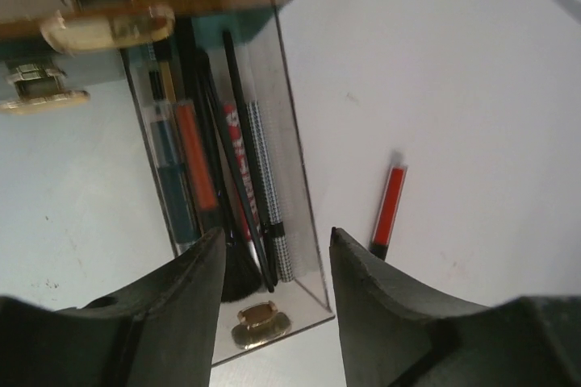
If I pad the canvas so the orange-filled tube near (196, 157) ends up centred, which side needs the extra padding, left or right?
left

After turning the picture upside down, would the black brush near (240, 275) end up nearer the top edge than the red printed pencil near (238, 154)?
yes

